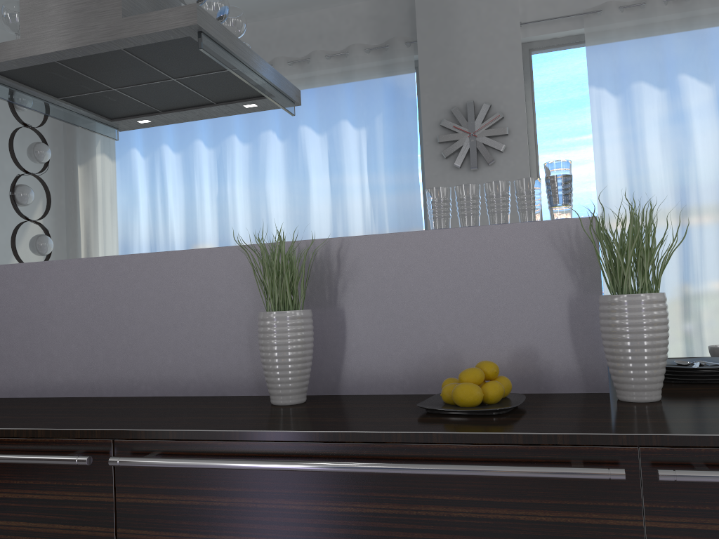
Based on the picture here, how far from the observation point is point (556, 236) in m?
1.61

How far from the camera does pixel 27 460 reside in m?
1.41

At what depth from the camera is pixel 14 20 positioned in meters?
2.35

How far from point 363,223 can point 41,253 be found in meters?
2.36

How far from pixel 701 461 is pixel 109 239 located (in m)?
5.22

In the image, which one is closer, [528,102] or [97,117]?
[97,117]

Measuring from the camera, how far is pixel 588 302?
62.3 inches

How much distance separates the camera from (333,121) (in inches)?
194

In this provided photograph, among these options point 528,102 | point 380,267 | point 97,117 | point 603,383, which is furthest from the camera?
point 528,102

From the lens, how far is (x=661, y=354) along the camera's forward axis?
4.58ft

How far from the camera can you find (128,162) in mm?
5460

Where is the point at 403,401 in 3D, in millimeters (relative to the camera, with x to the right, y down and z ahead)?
(112, 337, 1596)

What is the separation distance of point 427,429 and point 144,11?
1.81 meters

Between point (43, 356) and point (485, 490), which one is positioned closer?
point (485, 490)

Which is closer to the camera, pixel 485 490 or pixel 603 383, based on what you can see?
pixel 485 490

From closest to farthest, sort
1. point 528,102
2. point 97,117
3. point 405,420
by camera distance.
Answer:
1. point 405,420
2. point 97,117
3. point 528,102

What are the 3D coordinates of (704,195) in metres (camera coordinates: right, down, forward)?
(2.32, -0.50, 4.19)

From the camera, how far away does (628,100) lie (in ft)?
14.2

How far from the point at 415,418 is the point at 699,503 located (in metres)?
0.55

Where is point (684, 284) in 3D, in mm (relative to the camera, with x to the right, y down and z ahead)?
(2178, 101, 4167)

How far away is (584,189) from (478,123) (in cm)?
93

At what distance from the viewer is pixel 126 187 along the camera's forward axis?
5438 mm

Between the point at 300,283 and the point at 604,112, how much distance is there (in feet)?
11.2
